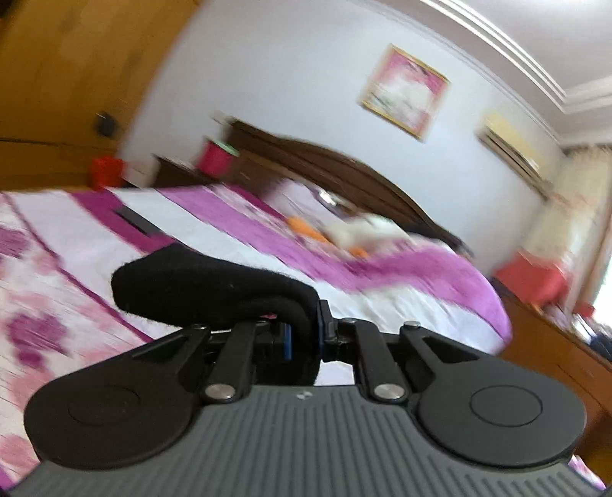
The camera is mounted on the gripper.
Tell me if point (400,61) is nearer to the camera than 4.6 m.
Yes.

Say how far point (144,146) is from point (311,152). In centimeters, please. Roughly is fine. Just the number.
149

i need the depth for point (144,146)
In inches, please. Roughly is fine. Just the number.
85

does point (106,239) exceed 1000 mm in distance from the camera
No.

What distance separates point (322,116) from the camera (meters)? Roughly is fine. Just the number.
2.09

